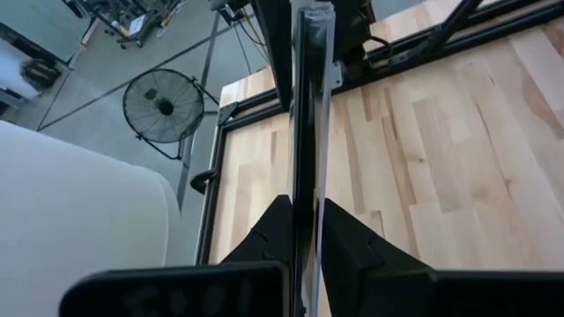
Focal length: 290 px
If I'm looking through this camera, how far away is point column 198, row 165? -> 2.209 m
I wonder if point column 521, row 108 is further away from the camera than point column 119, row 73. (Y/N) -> N
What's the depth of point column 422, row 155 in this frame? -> 0.478 m
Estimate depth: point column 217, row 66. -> 2.751 m
